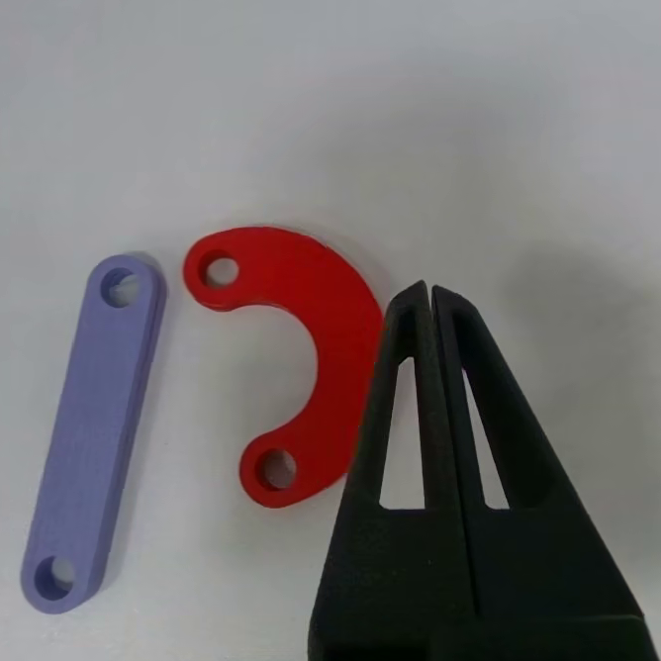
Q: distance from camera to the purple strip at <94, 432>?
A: approximately 15.5 cm
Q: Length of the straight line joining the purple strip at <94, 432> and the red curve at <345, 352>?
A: approximately 6.4 cm
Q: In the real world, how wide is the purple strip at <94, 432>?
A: approximately 1.9 cm
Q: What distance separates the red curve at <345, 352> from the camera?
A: approximately 15.4 cm
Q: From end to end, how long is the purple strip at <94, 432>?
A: approximately 8.9 cm
